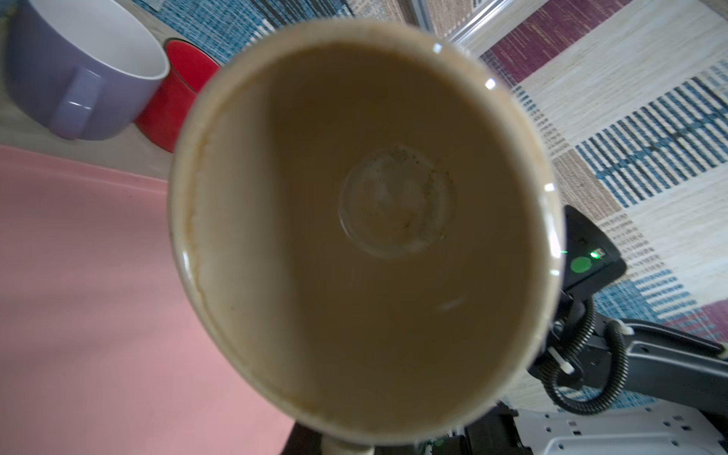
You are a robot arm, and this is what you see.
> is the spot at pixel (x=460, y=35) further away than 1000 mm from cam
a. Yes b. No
b
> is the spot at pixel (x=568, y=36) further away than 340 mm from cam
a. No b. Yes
b
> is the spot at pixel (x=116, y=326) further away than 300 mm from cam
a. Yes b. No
b
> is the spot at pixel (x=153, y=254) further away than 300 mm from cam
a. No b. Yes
a
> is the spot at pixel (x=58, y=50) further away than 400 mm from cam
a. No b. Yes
a
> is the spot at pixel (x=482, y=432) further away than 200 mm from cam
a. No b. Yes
b
